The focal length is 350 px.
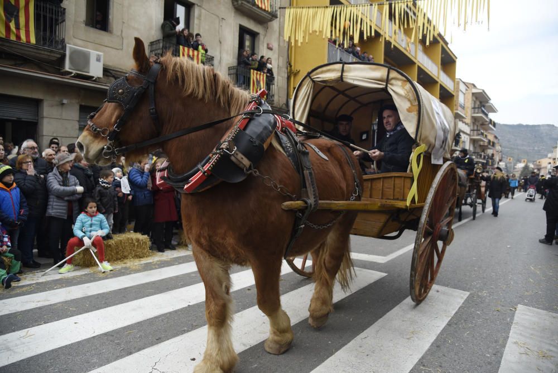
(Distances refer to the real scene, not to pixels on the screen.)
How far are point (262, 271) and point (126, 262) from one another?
405 centimetres

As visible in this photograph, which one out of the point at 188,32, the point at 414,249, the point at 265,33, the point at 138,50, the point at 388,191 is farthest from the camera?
the point at 265,33

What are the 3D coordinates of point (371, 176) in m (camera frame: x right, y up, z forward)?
(1.16, 0.13, 4.32)

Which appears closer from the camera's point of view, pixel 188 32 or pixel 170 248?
pixel 170 248

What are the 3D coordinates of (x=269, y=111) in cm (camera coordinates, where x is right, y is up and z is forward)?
(-7, 55, 255)

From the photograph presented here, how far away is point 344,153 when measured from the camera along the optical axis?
3.91 meters

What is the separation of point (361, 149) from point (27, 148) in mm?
6041

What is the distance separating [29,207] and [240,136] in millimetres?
4952

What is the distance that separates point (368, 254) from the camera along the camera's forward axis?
21.4 feet

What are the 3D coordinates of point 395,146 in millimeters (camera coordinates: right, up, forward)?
(1497, 518, 4438)

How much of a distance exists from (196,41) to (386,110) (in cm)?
901

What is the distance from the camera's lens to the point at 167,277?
16.4 feet

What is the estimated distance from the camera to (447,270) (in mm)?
5594

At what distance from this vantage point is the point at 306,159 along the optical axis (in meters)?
2.84

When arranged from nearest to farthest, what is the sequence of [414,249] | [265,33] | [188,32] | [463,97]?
1. [414,249]
2. [188,32]
3. [265,33]
4. [463,97]

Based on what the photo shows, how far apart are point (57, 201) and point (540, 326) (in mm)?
6820

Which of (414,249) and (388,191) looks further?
(388,191)

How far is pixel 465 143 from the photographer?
4803 cm

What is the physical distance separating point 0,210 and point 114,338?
10.6 ft

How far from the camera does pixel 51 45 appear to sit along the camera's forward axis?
29.2 ft

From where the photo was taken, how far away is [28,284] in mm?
4535

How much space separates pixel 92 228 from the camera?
5.64 meters
